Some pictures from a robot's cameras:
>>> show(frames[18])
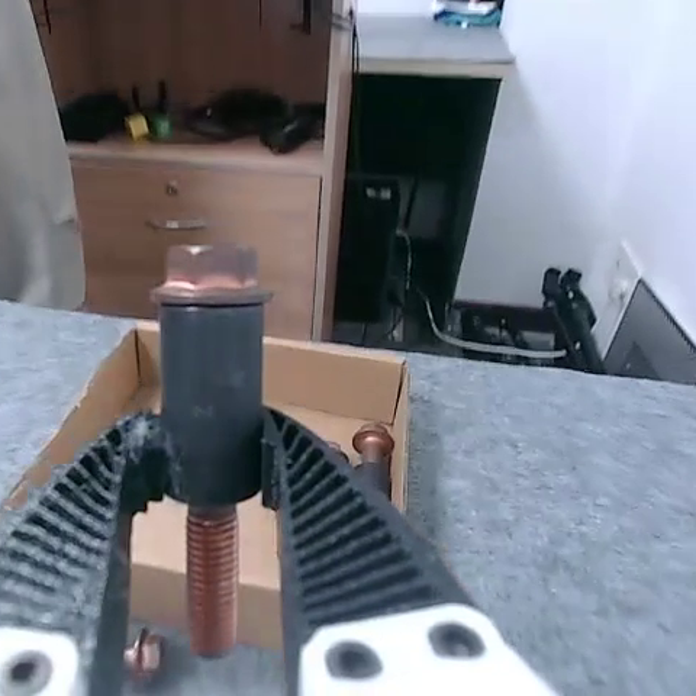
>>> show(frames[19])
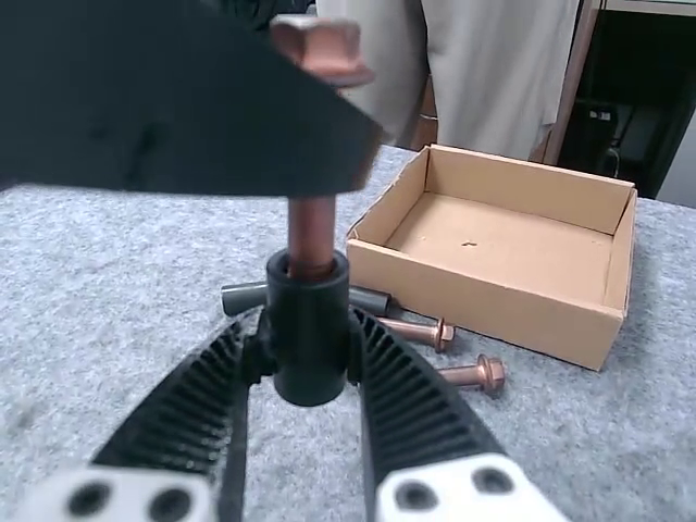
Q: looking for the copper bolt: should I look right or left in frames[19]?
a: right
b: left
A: a
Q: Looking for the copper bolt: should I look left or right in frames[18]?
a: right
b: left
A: b
